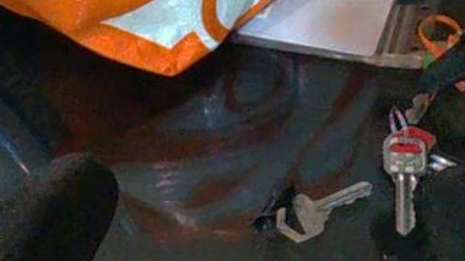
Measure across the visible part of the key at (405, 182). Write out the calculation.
True size ~ 4.7 cm
Endpoints: (405, 132), (405, 234)
Apparent size = 234 - 132 = 102 px
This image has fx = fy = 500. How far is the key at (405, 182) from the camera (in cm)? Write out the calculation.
Distance from the camera = focal length * true size / apparent size = 500 * 4.7 / 102 = 23.0 cm
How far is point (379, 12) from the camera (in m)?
0.278
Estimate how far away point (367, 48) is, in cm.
26.6
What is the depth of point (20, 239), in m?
0.068
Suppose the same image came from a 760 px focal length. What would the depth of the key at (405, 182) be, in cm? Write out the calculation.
Distance from the camera = focal length * true size / apparent size = 760 * 4.7 / 102 = 35.0 cm
